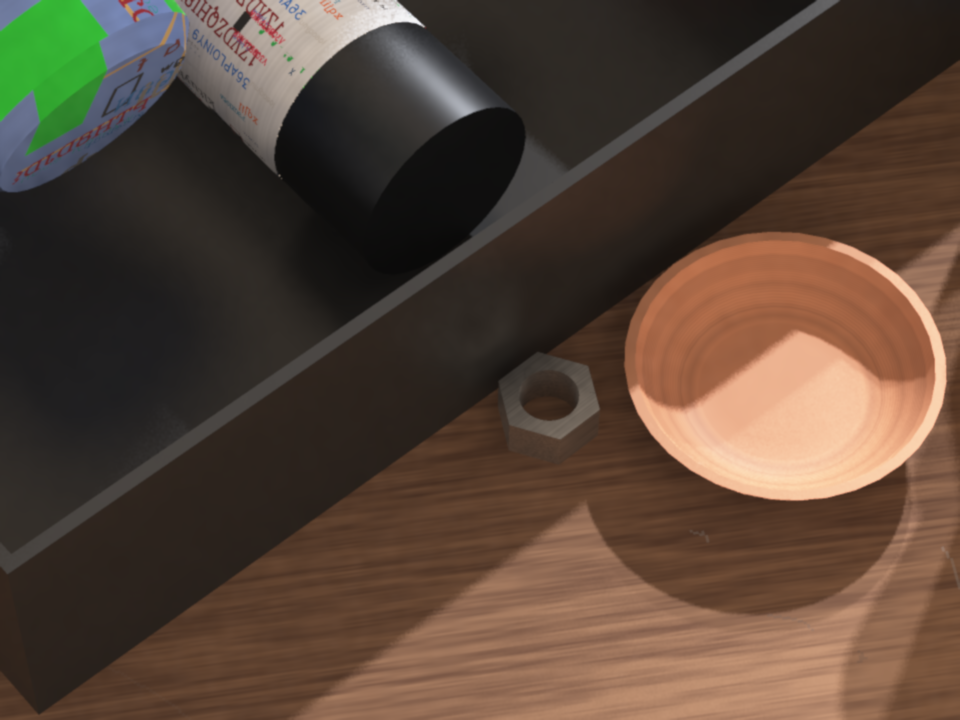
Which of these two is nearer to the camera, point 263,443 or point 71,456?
point 263,443

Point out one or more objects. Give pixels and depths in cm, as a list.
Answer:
- bowl (785, 366): 93.9 cm

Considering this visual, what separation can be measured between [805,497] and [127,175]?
0.23 metres

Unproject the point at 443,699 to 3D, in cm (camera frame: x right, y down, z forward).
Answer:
(-1.0, 9.1, 88.4)

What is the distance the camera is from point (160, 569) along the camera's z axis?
0.87 m

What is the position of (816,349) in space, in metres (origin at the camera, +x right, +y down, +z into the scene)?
(0.096, -0.003, 0.942)

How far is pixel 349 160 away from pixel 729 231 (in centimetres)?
12.2

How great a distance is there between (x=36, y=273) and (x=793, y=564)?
0.767 ft

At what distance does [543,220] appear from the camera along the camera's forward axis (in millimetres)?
888

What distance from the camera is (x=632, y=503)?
3.013ft

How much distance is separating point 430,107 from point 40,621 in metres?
0.18

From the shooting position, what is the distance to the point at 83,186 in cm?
97.3

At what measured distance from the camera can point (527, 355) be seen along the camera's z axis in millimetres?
938

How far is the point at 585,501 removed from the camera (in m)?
0.92

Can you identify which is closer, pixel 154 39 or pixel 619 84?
pixel 154 39

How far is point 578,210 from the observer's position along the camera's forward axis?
89.8 cm

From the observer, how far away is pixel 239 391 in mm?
934

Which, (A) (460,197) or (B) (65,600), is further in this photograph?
(A) (460,197)
